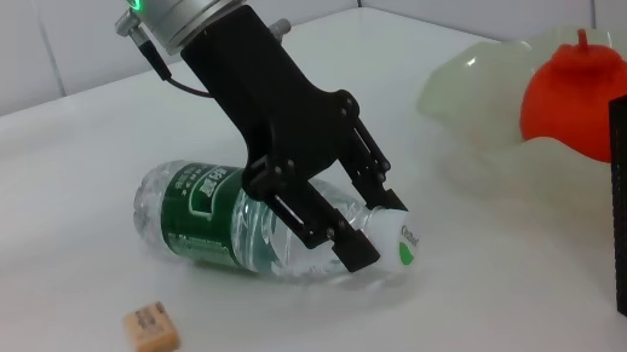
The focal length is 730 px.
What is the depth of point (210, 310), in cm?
41.9
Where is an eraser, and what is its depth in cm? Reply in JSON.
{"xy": [150, 329], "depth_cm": 39.4}
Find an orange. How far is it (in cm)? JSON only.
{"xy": [580, 96], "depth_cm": 48.1}
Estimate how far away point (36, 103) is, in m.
0.870
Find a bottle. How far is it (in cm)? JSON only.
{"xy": [219, 213], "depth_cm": 42.3}
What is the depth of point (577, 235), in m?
0.422
